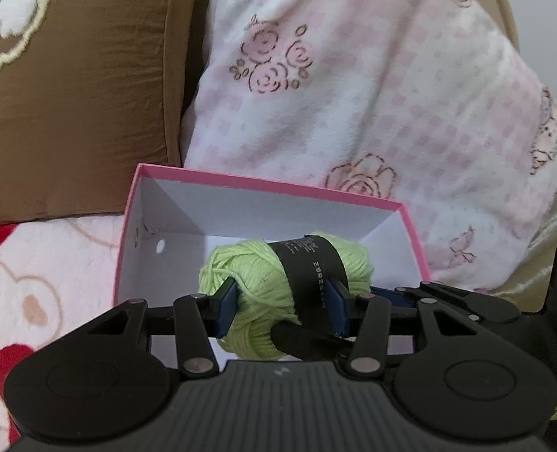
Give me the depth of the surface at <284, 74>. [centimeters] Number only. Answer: 22.1
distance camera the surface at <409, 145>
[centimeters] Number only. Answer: 28.2
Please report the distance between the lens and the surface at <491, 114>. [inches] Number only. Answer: 9.8
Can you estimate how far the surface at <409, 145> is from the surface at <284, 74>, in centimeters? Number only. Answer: 15.9
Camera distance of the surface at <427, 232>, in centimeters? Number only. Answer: 34.6
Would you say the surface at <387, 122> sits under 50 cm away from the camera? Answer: yes
